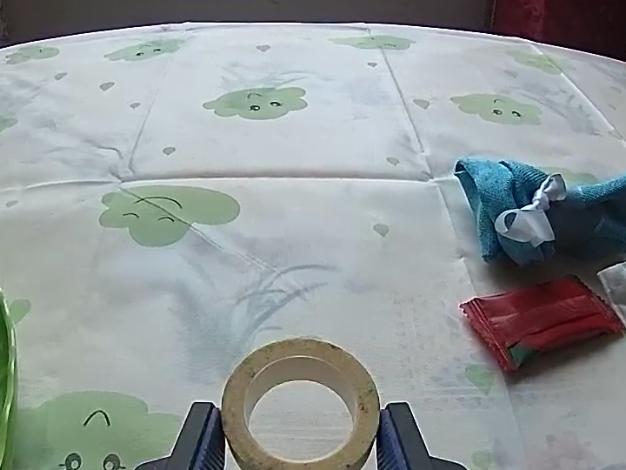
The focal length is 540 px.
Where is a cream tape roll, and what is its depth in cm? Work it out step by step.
Location: (298, 358)
Edge pixels: (223, 417), (377, 417)
Apparent span = 377 - 223 = 154 px
True span ~ 3.5 cm
Depth = focal length * true span / apparent span = 540 * 3.5 / 154 = 12.3 cm
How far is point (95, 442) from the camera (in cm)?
16.6
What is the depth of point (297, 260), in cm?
23.1
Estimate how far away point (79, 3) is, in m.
0.740
